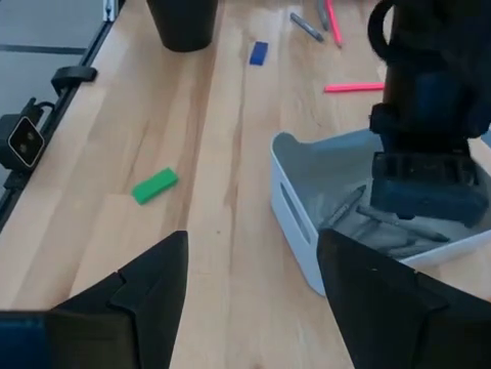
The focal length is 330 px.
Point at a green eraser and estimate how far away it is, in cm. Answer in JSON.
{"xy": [147, 190], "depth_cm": 34.8}
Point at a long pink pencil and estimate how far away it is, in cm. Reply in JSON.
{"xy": [352, 87], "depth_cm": 44.4}
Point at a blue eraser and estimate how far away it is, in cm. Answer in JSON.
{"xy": [258, 54], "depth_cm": 49.2}
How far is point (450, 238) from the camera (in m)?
0.310
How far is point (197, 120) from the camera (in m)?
0.417
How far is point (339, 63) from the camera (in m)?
0.482
